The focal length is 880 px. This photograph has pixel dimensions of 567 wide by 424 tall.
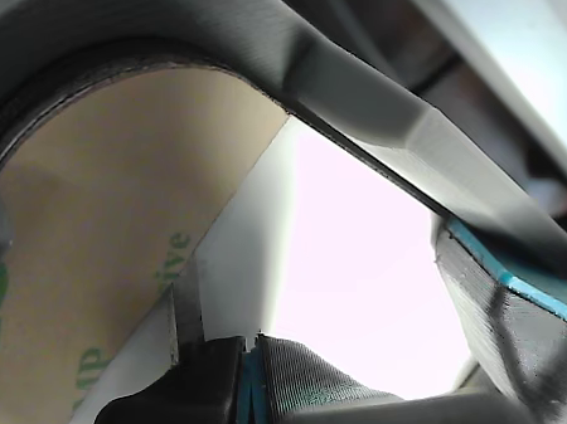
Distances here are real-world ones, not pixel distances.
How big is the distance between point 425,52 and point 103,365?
21.0cm

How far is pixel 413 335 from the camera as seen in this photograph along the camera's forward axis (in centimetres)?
16.5

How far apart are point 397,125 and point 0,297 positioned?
2.06 inches

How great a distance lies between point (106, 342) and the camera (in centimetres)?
11.2

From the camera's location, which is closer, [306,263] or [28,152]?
[28,152]

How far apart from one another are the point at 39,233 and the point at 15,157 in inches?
0.43

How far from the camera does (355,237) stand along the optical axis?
136mm

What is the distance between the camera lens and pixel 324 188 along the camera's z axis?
124 mm

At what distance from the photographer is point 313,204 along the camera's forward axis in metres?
0.125

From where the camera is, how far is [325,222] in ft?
0.422

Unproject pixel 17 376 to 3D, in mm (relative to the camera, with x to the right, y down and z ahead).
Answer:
(-34, 21, 104)

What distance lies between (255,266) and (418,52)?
0.188 metres

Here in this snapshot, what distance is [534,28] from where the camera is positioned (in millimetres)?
324

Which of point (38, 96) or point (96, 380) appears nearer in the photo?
point (38, 96)

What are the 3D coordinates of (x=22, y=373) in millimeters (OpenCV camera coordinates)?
(-34, 21, 105)

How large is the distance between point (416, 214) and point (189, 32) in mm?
57

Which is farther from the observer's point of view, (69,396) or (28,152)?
(69,396)

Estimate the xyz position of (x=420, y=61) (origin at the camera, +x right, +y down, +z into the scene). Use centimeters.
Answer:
(4.7, -5.3, 29.7)

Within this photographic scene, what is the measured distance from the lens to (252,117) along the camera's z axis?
10.7 centimetres

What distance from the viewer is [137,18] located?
97mm

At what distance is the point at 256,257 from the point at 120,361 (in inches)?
0.97
